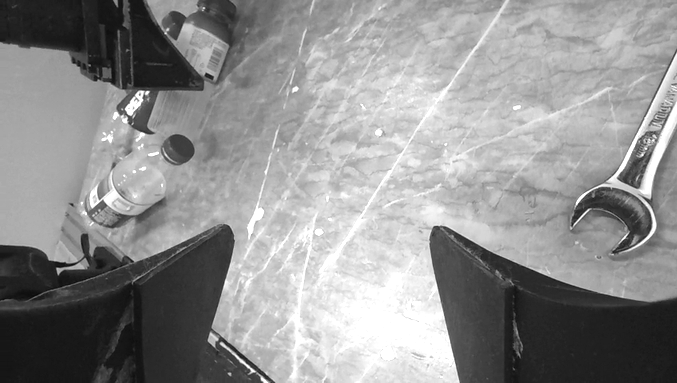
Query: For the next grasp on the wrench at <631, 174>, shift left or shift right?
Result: Right
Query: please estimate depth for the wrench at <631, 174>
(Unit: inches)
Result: Roughly 7 inches
